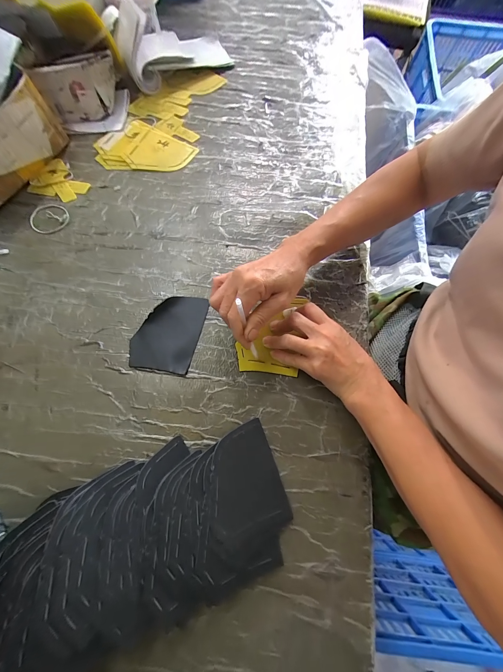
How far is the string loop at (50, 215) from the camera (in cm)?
40.0
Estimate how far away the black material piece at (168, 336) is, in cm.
34.9
